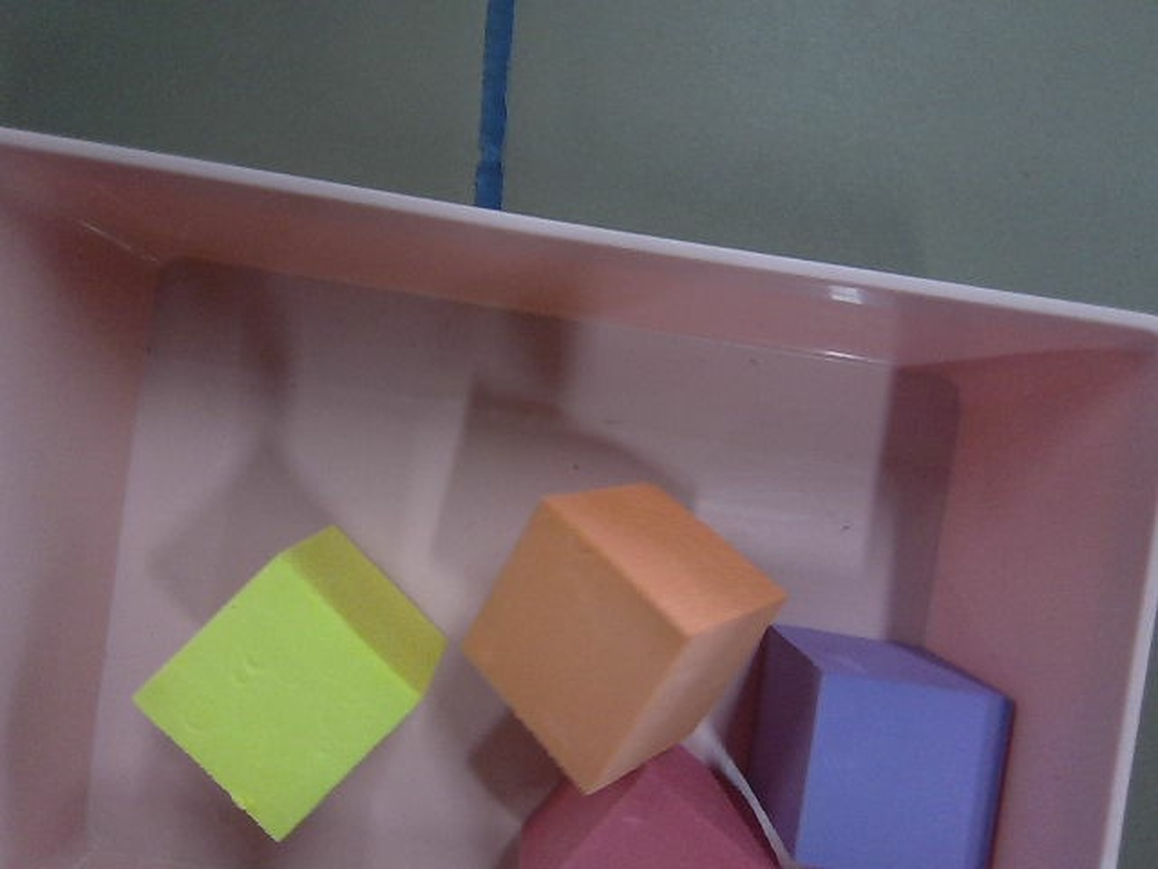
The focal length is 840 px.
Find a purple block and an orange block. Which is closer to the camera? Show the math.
Purple block: pixel (878, 750), depth ≈ 26.0 cm
Orange block: pixel (621, 620), depth ≈ 22.0 cm
Depths: 22.0 < 26.0
Closer: orange block
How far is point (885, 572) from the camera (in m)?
0.32
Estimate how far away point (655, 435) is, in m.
0.32
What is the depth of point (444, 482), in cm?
31.4
